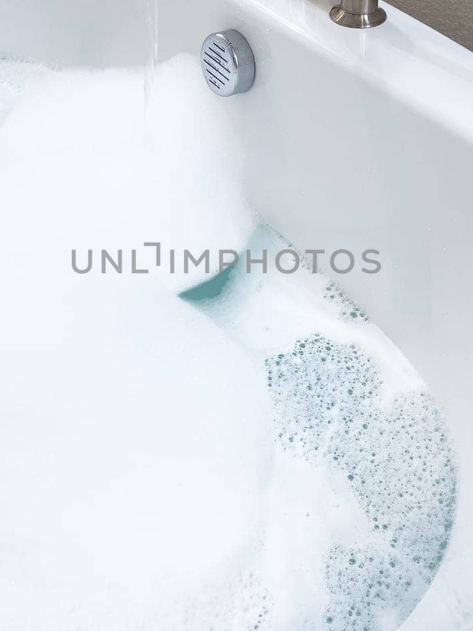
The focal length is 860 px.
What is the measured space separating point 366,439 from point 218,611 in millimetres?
284

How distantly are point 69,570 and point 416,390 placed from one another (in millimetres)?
446

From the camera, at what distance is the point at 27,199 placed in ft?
4.07

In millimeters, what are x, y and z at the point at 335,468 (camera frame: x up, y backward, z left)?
(-169, -976, -110)

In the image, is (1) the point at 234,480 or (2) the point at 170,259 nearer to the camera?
(1) the point at 234,480

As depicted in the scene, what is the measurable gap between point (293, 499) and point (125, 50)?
2.50 feet

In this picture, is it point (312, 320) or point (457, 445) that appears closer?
point (457, 445)

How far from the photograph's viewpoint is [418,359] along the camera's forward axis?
1044 millimetres

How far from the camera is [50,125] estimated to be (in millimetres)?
1358

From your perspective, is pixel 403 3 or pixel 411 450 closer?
pixel 411 450

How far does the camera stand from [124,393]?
3.33ft

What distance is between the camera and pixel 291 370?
1082 mm

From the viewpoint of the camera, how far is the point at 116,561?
85 centimetres

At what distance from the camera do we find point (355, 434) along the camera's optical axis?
100 centimetres

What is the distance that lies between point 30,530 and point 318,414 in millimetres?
353

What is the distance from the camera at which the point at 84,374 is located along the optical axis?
3.38 ft

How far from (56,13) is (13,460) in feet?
2.70

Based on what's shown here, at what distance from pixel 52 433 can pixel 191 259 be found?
0.33 metres

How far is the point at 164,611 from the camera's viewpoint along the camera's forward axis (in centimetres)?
79

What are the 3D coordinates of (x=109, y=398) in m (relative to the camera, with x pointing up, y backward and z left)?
(-0.10, -1.01, 0.15)

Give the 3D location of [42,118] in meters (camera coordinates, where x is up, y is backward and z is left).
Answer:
(0.32, -1.38, 0.31)
